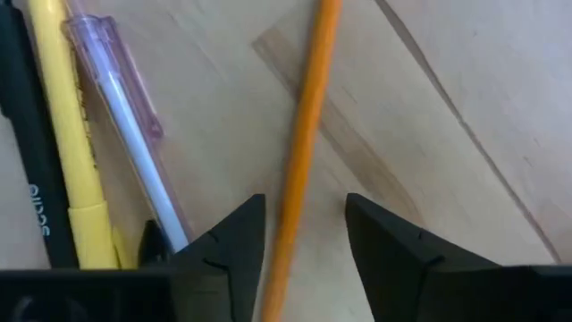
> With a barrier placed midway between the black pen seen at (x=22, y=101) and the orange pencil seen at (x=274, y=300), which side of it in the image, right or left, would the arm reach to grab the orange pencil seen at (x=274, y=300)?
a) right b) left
a)
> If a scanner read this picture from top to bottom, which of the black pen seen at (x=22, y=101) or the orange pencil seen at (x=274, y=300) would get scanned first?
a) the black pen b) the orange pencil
a)
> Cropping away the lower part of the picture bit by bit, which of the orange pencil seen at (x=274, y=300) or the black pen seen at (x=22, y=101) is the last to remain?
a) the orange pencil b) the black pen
b)
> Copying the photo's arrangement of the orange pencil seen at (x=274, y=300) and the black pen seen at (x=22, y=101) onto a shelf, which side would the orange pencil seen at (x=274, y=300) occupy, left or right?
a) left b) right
b)
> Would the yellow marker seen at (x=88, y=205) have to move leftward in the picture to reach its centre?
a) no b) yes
a)
